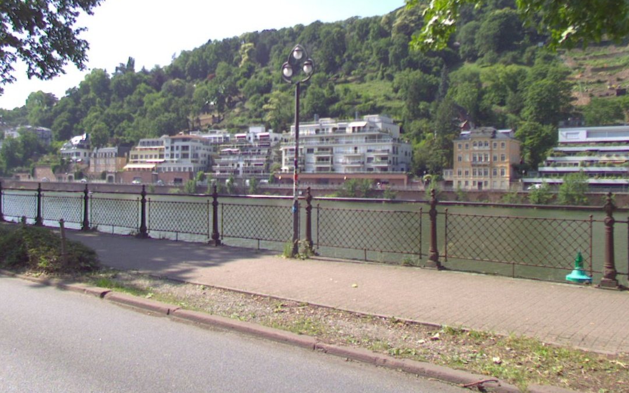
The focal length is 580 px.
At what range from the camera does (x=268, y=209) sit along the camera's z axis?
12016 mm

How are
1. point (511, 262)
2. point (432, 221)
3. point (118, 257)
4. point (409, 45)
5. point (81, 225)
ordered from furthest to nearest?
point (81, 225) → point (118, 257) → point (432, 221) → point (511, 262) → point (409, 45)

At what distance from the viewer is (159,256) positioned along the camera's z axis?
36.2ft

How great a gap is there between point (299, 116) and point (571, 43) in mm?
4809

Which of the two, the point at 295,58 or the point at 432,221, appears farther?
the point at 295,58

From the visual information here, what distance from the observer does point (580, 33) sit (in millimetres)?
7538

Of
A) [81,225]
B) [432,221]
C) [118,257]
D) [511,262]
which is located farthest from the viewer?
[81,225]

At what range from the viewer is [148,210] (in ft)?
46.0

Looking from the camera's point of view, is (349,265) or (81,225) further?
(81,225)

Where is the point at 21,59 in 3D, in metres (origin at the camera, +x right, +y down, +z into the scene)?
(-13.39, -6.06, 24.89)

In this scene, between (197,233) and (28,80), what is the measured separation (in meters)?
16.9

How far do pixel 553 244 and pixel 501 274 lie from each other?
889 millimetres

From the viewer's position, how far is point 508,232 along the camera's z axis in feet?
30.9

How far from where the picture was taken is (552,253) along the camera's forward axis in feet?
29.7

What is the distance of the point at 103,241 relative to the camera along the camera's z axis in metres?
13.7

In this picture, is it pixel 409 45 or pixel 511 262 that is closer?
pixel 409 45

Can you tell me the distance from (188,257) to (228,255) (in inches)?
33.1

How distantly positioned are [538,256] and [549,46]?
295 centimetres

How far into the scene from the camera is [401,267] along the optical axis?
10.2m

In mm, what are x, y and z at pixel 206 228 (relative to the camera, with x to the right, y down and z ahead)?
(-2423, 691, 12890)

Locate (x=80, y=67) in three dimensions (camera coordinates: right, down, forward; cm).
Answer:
(-1009, -540, 2386)

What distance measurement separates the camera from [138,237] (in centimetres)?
1414

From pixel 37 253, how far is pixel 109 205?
19.0ft
